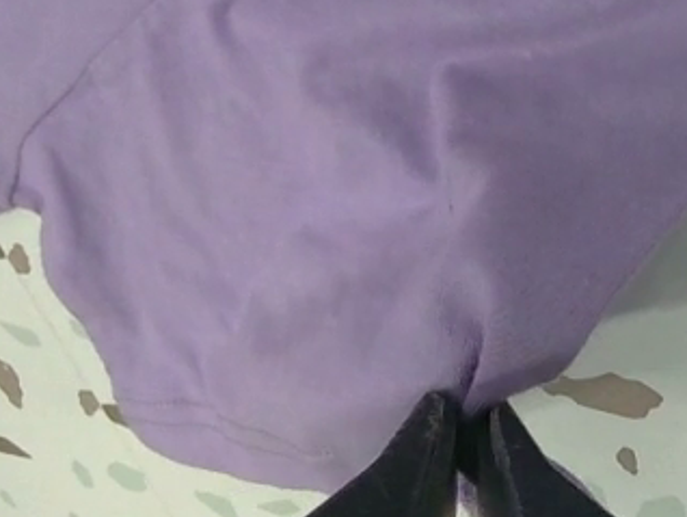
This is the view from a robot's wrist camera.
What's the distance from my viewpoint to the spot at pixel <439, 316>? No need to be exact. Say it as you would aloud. One hundred eighty-five millimetres.
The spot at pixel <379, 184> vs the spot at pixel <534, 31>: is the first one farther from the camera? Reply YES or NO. YES.
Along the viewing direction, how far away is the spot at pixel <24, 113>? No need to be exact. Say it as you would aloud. Two hundred forty-three millimetres.
